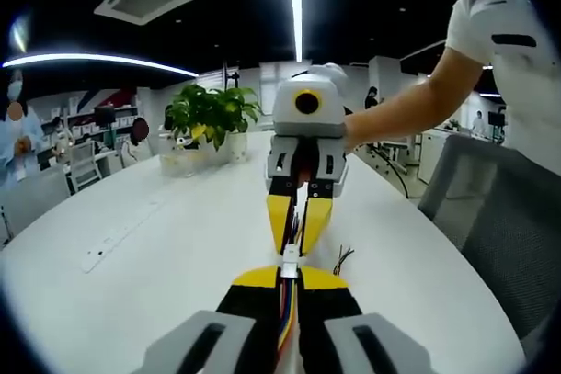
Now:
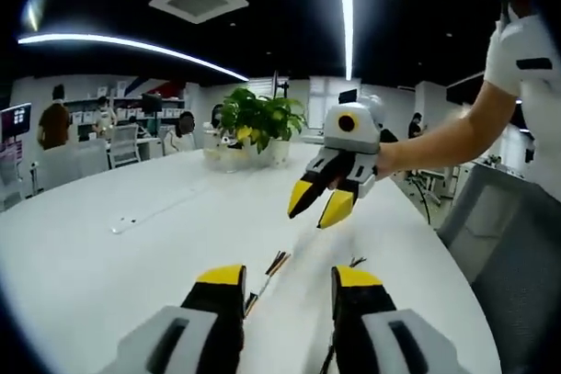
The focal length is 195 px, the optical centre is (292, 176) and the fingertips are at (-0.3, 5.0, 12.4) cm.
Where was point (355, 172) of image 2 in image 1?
[324, 166]
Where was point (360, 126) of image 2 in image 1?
[325, 104]
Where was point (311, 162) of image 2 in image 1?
[271, 154]
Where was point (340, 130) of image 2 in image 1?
[300, 113]
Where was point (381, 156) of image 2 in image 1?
[346, 135]
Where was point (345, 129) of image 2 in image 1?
[306, 110]
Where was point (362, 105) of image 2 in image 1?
[323, 77]
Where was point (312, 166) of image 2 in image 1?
[274, 165]
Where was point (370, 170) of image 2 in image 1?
[341, 160]
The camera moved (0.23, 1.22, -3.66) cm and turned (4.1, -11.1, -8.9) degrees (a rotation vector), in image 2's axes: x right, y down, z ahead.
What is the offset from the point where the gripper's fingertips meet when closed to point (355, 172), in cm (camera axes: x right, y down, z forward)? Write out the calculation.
Same point in image 1: (324, 166)
Lens distortion: too large to triangulate
Depth ≈ 23.1 cm
Right of the camera ≈ 7.8 cm
Down from the camera ≈ -0.6 cm
Offset = (right, down, depth) - fingertips = (7.8, -0.6, 23.1) - (-0.3, 5.0, 12.4) = (8.1, -5.6, 10.7) cm
Would closing now pinch that exact spot? no
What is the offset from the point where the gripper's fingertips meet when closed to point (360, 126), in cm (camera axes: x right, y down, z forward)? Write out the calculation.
Same point in image 1: (325, 104)
Lens distortion: too large to triangulate
Depth ≈ 23.7 cm
Right of the camera ≈ 9.0 cm
Down from the camera ≈ -6.6 cm
Offset = (right, down, depth) - fingertips = (9.0, -6.6, 23.7) - (-0.3, 5.0, 12.4) = (9.3, -11.6, 11.3) cm
Would closing now pinch that exact spot? no
